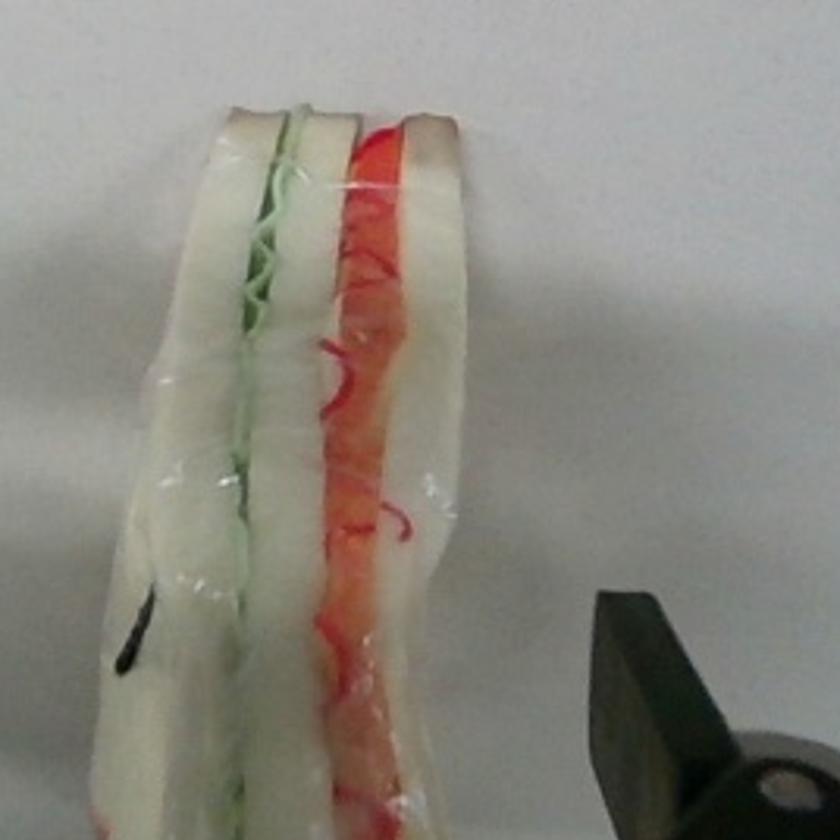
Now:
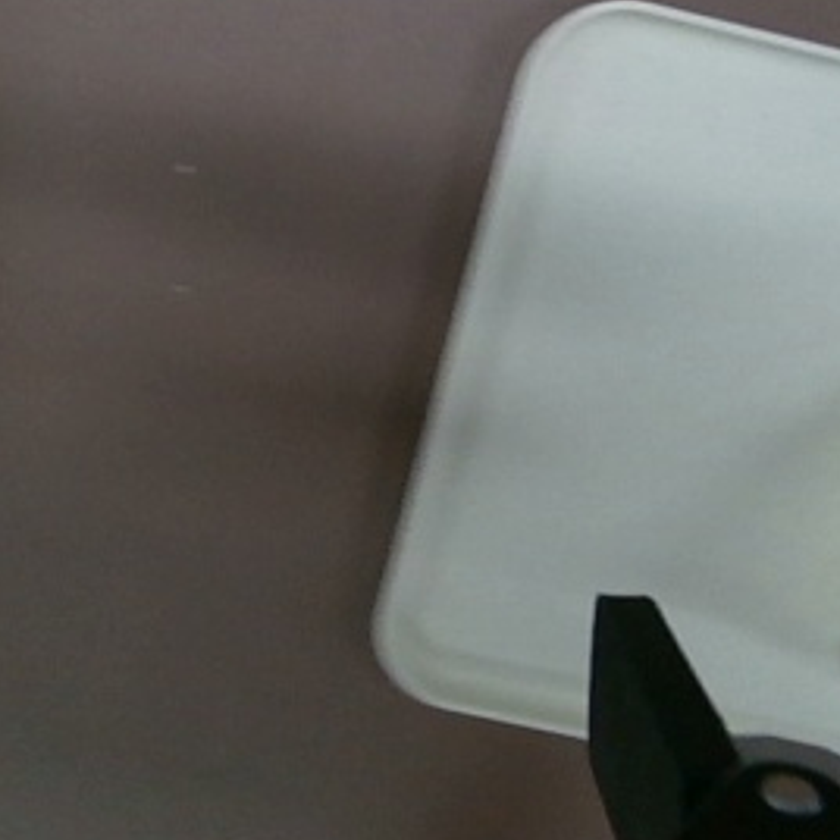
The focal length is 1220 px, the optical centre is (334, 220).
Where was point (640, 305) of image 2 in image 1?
out of view
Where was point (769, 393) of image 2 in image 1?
out of view
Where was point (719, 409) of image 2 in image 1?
out of view
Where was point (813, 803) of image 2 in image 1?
on the gripper
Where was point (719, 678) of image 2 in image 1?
out of view
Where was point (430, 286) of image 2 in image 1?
out of view
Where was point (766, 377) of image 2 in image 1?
out of view
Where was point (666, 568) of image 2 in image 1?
out of view
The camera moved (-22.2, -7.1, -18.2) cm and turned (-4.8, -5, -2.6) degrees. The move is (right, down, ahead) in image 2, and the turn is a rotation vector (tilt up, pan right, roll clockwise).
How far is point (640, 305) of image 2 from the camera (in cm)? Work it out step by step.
In image 1: out of view, so can't triangulate
Estimated depth ≈ 42.7 cm
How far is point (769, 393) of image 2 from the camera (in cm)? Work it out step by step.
In image 1: out of view, so can't triangulate
Estimated depth ≈ 43.2 cm
